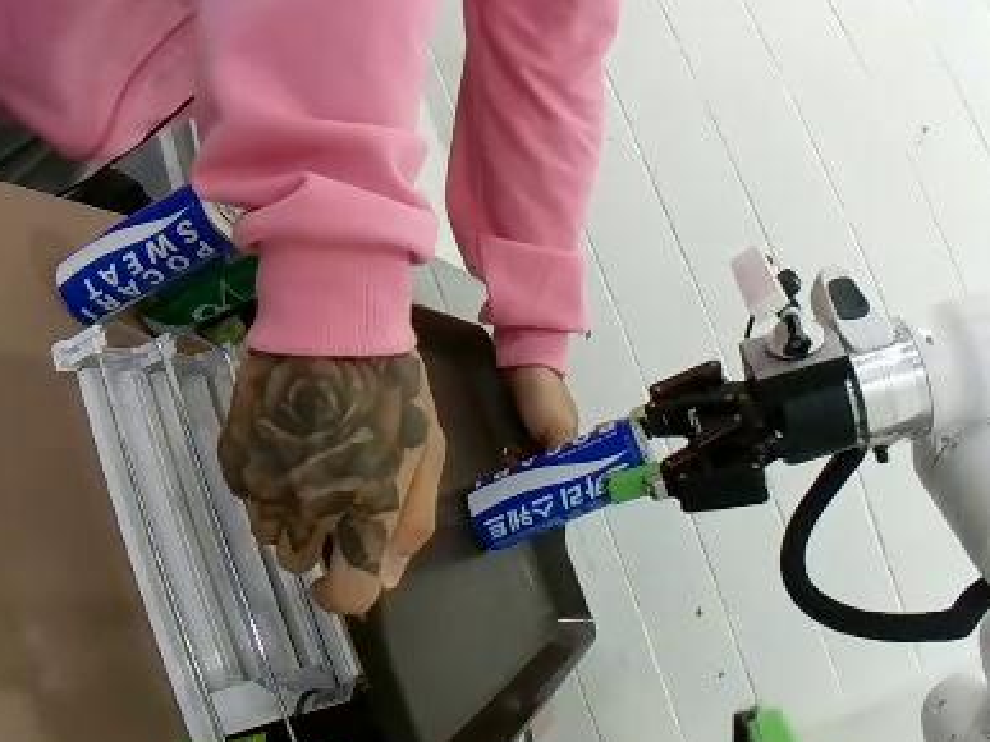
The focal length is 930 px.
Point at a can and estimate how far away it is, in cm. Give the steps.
Position in the image: (556, 492)
Edges: (475, 524), (645, 447)
Size in pixels = √((645 - 475)² + (524 - 447)²) = 187 px
Real size ≈ 13.2 cm
Distance = focal length × real size / size in pixels = 930 × 13.2 / 187 = 65.6 cm
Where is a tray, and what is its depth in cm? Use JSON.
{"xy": [466, 643], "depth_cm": 63.3}
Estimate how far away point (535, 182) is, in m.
0.741
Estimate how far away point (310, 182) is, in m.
0.352
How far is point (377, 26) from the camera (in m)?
0.352
